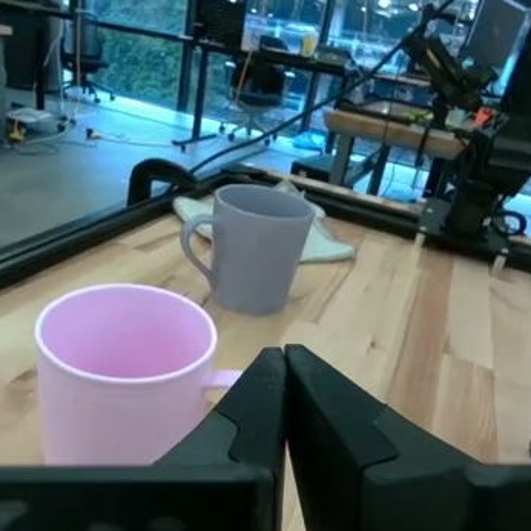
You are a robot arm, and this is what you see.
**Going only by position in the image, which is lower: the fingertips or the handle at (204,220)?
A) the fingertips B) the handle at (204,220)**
A

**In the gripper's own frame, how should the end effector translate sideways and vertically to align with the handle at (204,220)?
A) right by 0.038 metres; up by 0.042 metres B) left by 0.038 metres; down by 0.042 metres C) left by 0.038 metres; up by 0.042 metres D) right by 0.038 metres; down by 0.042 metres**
B

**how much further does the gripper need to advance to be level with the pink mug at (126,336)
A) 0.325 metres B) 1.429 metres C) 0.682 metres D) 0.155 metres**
D

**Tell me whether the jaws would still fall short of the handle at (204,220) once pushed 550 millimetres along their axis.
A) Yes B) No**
B

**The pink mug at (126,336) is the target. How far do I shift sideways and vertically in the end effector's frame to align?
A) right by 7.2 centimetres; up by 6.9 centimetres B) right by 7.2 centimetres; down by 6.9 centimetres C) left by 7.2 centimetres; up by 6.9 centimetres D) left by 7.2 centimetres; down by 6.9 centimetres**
D

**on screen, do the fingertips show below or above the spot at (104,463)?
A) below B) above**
B

